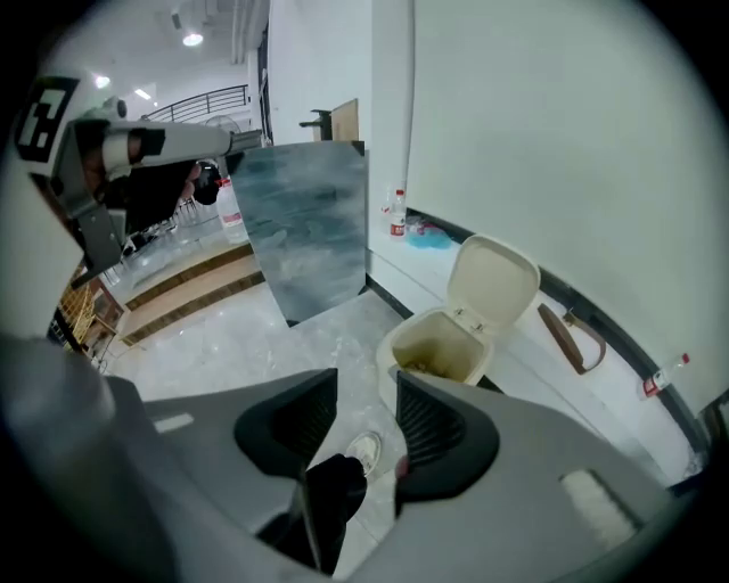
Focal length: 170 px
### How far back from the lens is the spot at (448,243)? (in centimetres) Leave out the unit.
74.5

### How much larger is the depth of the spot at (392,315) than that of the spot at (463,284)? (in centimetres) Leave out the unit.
54.8

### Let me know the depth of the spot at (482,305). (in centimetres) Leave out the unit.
38.5

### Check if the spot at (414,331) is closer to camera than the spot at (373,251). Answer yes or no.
Yes.

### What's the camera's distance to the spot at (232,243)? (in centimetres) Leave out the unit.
121.9

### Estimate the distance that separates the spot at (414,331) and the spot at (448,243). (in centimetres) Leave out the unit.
50.3

